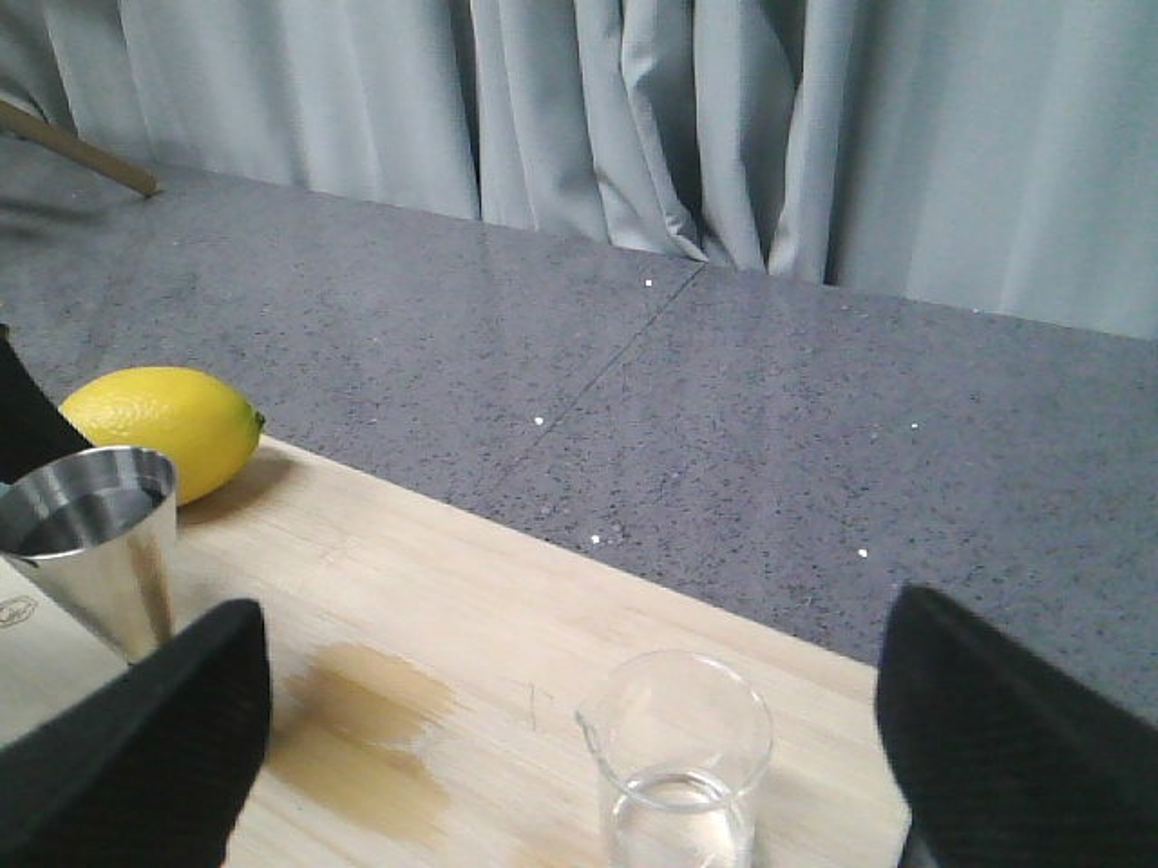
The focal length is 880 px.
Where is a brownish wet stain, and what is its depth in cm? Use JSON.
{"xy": [344, 745], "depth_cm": 30.6}
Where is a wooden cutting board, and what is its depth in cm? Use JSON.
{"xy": [440, 641], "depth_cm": 34.3}
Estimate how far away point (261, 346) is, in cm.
57.6
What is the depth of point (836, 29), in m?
0.524
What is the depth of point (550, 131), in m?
0.655
